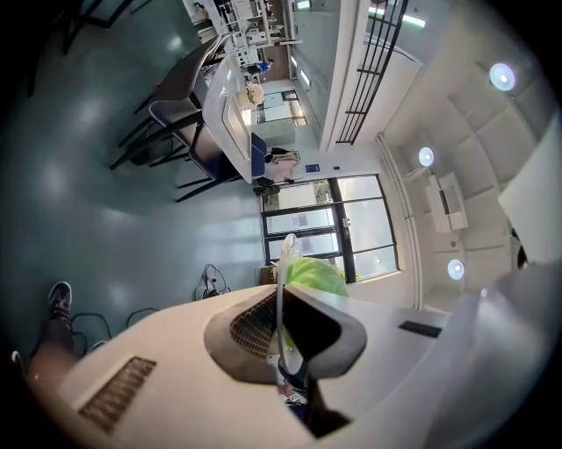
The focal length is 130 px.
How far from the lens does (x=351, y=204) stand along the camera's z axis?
4.09 m

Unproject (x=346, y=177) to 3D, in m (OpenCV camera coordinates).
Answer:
(2.323, -1.571, 4.260)

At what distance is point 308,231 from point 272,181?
1.89 m

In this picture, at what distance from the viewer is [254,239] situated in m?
3.34

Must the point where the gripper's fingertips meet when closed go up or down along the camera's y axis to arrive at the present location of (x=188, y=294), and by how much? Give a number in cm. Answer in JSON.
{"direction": "down", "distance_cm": 61.0}

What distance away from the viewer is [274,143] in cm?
437.5

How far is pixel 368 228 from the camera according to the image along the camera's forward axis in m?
3.92

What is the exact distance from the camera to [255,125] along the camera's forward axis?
13.846 ft

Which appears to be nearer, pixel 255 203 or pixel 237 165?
pixel 237 165

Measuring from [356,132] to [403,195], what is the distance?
2623 mm

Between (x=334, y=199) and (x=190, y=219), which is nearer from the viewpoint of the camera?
(x=190, y=219)

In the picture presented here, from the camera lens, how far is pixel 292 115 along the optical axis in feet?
15.42

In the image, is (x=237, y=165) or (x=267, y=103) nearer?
(x=237, y=165)

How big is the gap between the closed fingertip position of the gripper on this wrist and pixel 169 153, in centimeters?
114.4

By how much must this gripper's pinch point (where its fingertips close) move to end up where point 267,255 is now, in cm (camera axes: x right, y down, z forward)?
(-41.9, 101.8, 403.2)

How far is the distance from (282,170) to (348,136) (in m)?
2.67

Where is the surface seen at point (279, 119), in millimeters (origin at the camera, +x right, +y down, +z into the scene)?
(-22, -3899, 4308)

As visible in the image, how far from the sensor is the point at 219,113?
49.8 cm

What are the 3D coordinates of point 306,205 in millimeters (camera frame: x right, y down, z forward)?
(837, -539, 4251)

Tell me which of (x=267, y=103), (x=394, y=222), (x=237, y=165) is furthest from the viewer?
(x=267, y=103)

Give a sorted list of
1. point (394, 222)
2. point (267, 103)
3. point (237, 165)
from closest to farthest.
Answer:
point (237, 165)
point (394, 222)
point (267, 103)

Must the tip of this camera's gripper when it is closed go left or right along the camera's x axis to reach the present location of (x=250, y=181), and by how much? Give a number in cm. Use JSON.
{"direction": "left", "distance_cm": 23.3}

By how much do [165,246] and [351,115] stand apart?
4.95 meters

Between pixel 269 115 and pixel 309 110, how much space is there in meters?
1.68

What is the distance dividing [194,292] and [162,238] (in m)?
0.61

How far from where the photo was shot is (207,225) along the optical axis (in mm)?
1501

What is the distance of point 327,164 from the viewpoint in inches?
164.10
